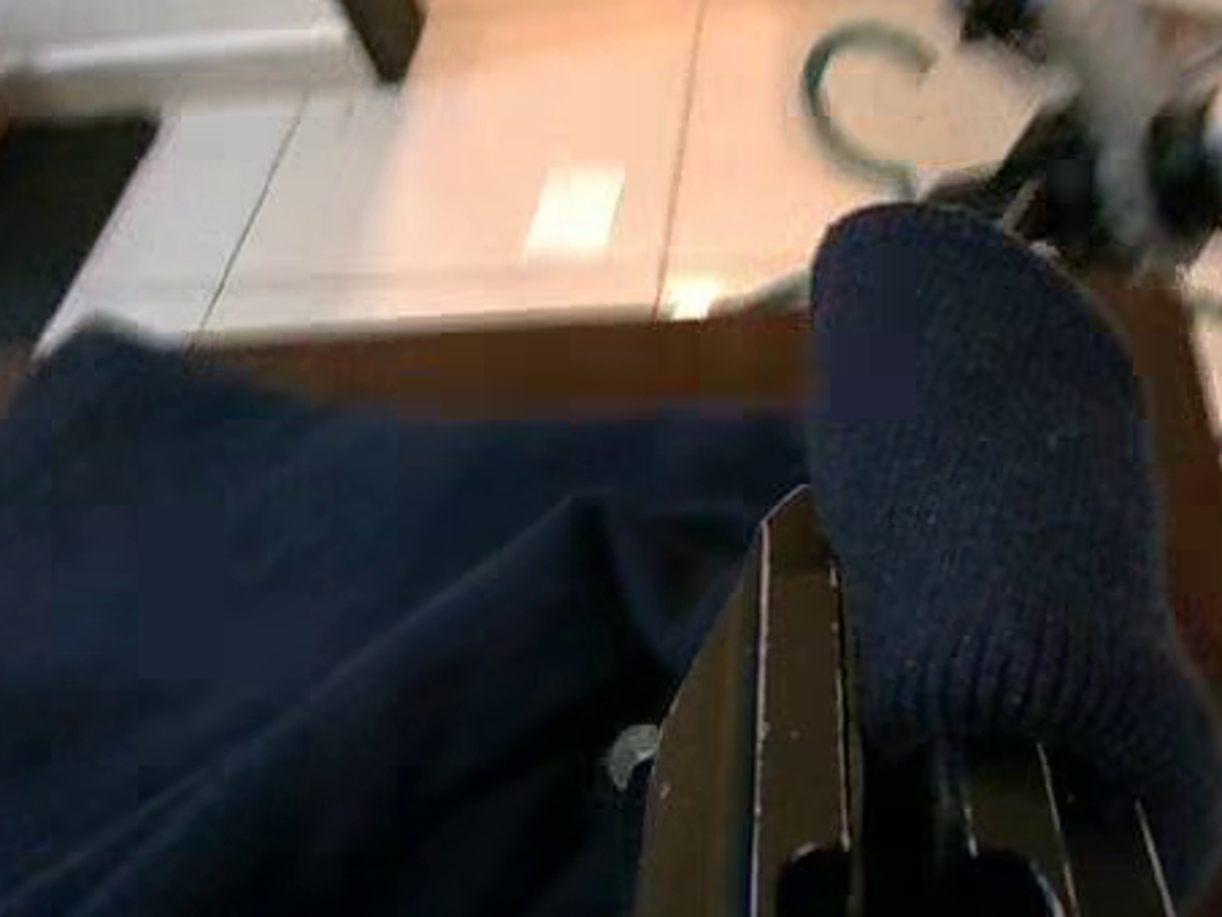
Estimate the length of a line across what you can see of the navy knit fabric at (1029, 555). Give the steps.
Physical span ≈ 2.4 cm
Edge pixels: (846, 602), (1161, 523)
Span in the image = √((1161 - 846)² + (602 - 523)²) = 325 px
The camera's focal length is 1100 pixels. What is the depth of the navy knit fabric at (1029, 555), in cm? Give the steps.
Distance from the camera = focal length × physical span / span in the image = 1100 × 2.4 / 325 = 8.1 cm
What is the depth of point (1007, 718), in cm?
6.6
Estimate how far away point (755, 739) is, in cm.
6.8
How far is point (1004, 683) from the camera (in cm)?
6.6
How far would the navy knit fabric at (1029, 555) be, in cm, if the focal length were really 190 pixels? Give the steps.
Distance from the camera = focal length × physical span / span in the image = 190 × 2.4 / 325 = 1.4 cm
